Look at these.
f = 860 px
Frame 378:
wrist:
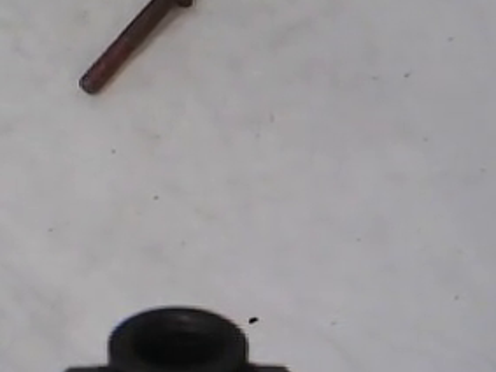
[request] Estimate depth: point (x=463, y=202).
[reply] By my estimate, point (x=463, y=202) is 0.386 m from the camera.
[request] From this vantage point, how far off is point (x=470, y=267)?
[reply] The z-distance from the camera to point (x=470, y=267) is 0.371 m.
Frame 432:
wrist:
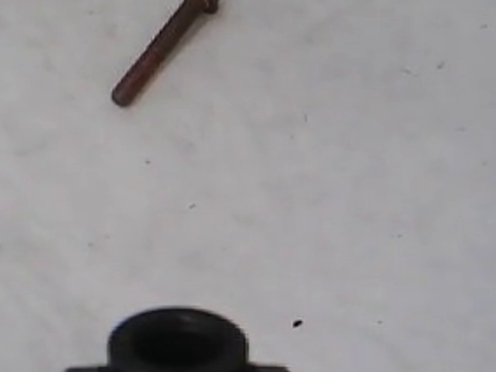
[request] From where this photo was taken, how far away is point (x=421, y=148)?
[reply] From the viewpoint of this photo, point (x=421, y=148) is 0.389 m away.
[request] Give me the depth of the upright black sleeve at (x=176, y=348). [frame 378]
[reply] By my estimate, the upright black sleeve at (x=176, y=348) is 0.117 m from the camera.
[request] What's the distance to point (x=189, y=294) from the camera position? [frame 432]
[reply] The photo places point (x=189, y=294) at a depth of 0.347 m.
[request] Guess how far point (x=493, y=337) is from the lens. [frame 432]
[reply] Point (x=493, y=337) sits 0.350 m from the camera.
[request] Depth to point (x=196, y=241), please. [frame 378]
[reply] Point (x=196, y=241) is at a depth of 0.357 m.
